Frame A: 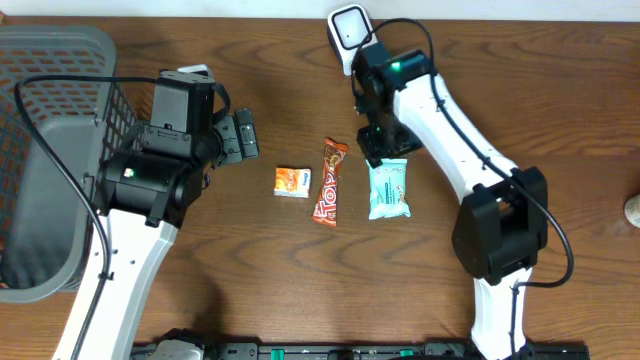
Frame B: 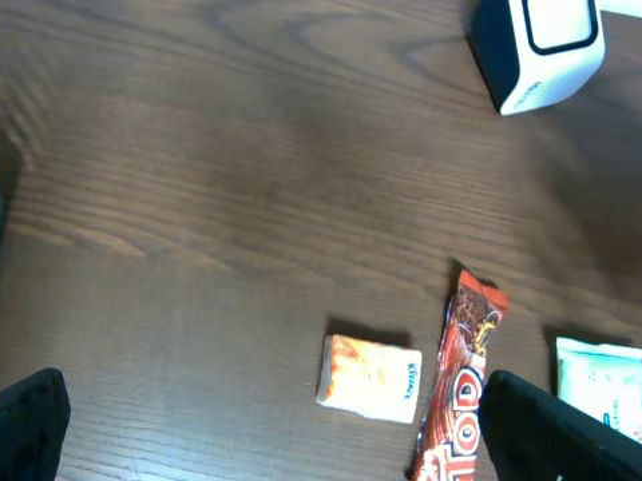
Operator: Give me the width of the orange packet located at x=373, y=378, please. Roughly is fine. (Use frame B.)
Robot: 75 mm
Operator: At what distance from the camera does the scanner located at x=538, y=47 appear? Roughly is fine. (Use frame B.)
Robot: 372 mm
